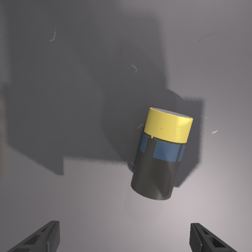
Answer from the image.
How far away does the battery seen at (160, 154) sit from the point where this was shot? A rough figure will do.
13cm

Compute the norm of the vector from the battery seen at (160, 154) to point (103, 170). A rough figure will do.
5cm

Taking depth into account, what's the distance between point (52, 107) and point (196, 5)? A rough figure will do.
11cm

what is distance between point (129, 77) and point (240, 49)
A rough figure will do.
7cm

